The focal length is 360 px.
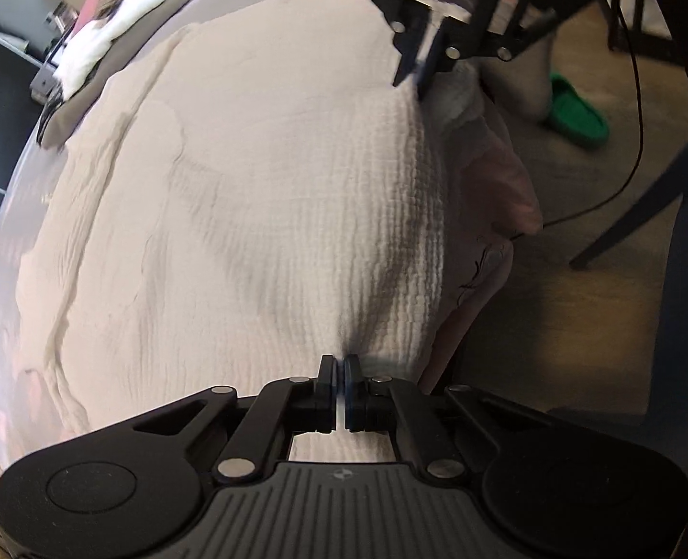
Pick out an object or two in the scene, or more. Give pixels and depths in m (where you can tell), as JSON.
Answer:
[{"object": "counter", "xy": [1, 227]}, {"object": "big cream waffle-weave garment", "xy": [254, 207], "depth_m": 0.216}]

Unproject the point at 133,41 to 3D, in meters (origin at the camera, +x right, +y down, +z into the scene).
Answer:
(-0.385, -0.435, 0.457)

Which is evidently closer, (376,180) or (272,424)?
(272,424)

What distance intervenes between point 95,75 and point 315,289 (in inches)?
26.04

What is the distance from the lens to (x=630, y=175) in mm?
529

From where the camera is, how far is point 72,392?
252 mm

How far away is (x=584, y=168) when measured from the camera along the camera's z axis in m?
0.574

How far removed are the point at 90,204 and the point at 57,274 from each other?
0.088 meters

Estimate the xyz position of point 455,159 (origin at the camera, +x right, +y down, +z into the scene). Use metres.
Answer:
(0.079, -0.085, 0.234)

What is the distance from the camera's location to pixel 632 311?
48.2cm

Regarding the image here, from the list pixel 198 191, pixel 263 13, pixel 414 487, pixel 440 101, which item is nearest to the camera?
pixel 414 487

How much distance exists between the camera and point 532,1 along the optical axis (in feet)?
0.337

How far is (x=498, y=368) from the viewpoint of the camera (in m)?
0.565

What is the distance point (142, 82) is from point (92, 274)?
258 mm

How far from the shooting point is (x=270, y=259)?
0.201m

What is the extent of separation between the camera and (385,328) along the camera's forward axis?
173mm

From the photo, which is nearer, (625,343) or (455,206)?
(455,206)

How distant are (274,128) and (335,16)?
0.122 m
